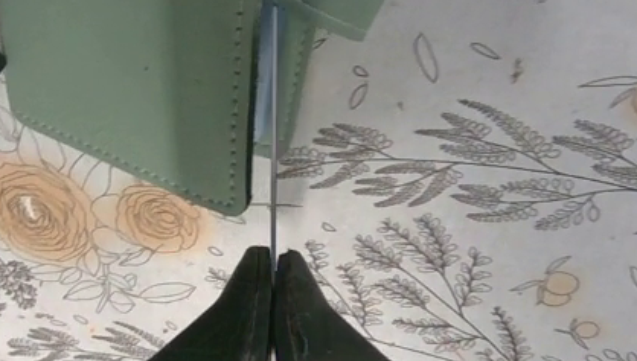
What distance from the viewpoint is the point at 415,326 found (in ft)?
0.693

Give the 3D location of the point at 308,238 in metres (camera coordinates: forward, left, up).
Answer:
(0.197, 0.003, -0.017)

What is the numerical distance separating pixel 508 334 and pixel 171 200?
0.112 meters

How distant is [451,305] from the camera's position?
20.4cm

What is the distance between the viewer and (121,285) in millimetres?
220

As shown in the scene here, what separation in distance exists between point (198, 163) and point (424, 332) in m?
0.106

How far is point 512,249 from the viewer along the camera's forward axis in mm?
190

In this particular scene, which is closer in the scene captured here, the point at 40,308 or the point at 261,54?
the point at 261,54

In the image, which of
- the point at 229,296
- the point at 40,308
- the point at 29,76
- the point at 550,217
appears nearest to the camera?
the point at 229,296

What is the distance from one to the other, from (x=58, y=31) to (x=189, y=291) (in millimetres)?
102

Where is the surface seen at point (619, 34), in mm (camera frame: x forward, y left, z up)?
(153, -68, 33)

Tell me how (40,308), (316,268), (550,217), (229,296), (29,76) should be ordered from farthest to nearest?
(40,308)
(316,268)
(550,217)
(29,76)
(229,296)

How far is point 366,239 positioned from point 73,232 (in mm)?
94

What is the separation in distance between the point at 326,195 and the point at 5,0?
0.316ft

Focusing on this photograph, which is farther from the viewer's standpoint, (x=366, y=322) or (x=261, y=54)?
(x=366, y=322)

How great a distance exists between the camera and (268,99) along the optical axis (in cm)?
14.2

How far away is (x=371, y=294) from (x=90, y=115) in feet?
0.335

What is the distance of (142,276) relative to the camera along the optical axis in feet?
0.709

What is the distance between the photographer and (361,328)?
8.47 inches

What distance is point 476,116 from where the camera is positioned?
0.169 metres

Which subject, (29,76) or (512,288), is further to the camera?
(512,288)

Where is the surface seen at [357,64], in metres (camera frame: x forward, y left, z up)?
(0.165, -0.009, 0.029)

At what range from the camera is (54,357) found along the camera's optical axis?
24.6 cm
